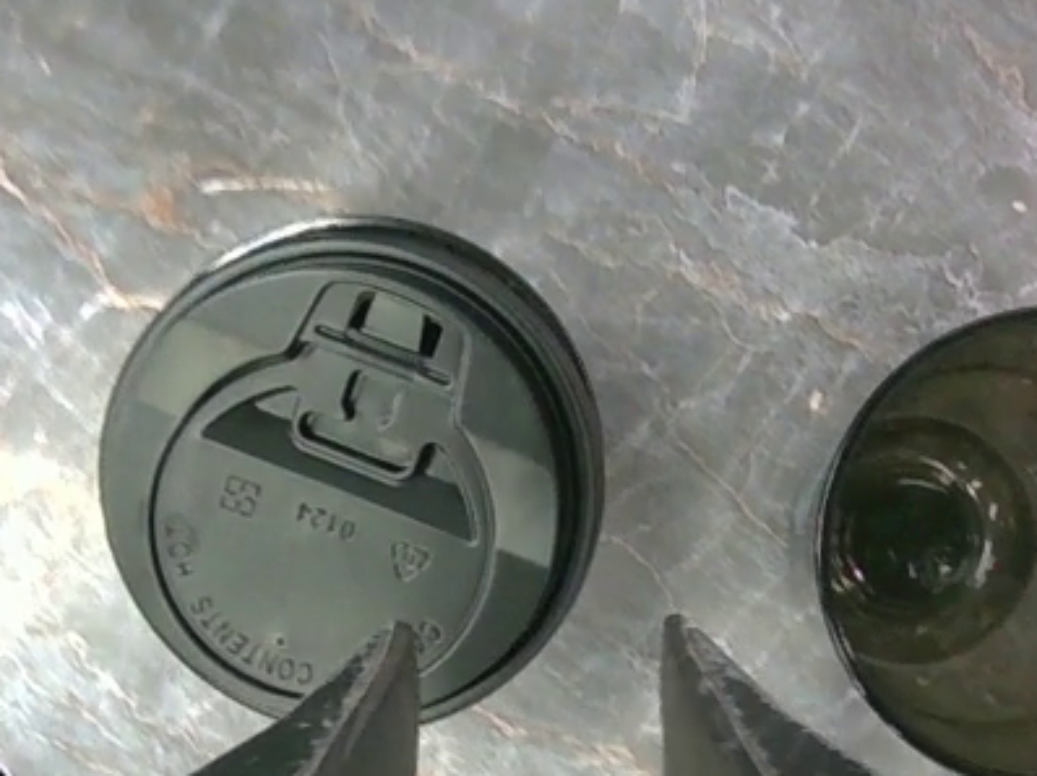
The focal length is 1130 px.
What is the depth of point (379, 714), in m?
0.116
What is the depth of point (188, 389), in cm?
18.8
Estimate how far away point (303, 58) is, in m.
0.298
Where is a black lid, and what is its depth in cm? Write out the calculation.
Pixel: (350, 428)
Edge pixels: (103, 458), (600, 474)
Apparent size = √((600 − 103)² + (474 − 458)²) = 497 px
Real size ≈ 8.6 cm
Depth = focal length × real size ÷ apparent size = 1130 × 8.6 ÷ 497 = 19.6 cm
